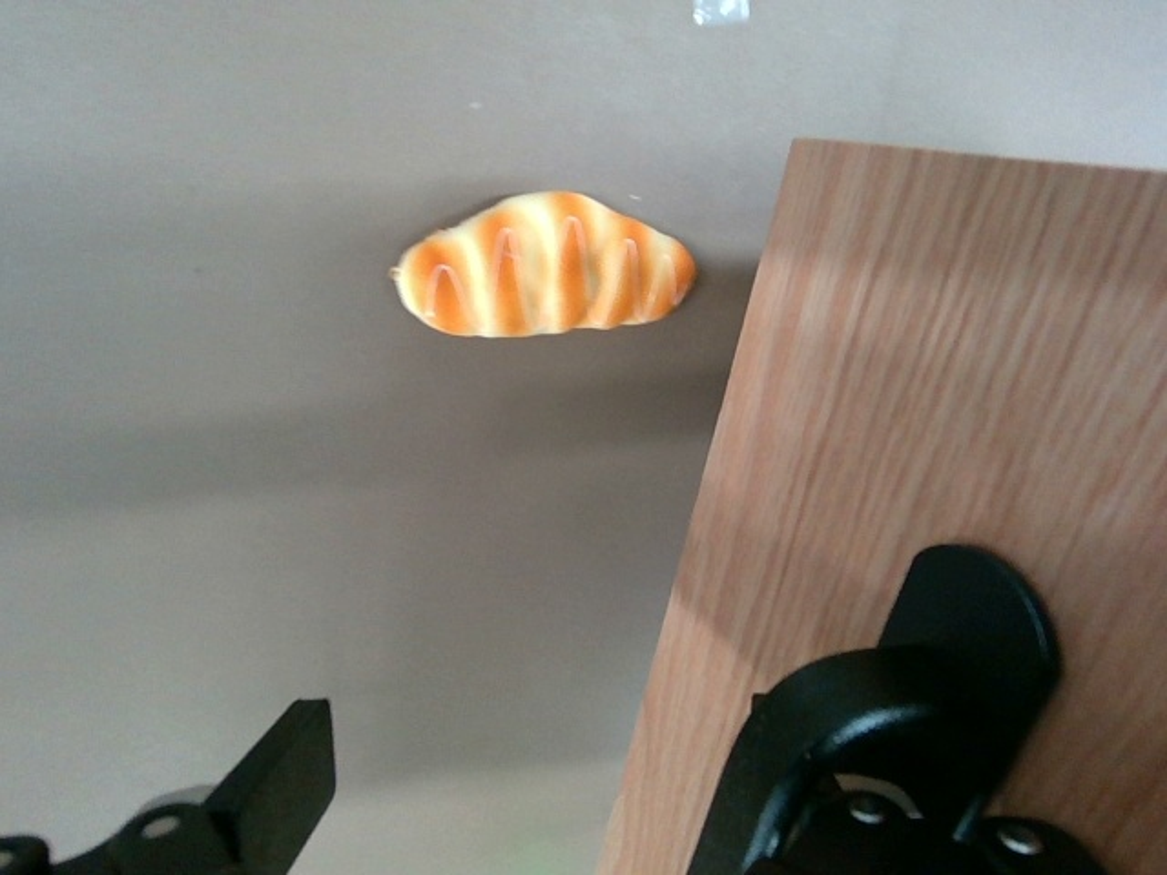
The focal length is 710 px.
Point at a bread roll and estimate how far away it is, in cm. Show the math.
Pixel: (546, 267)
Endpoints: (391, 278), (688, 249)
Size in pixels = √((688 − 391)² + (278 − 249)²) = 298 px
True size ≈ 13.6 cm
Distance = focal length × true size ÷ size in pixels = 710 × 13.6 ÷ 298 = 32.4 cm
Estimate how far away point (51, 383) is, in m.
0.300
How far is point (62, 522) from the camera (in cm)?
32.5
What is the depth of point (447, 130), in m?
0.300
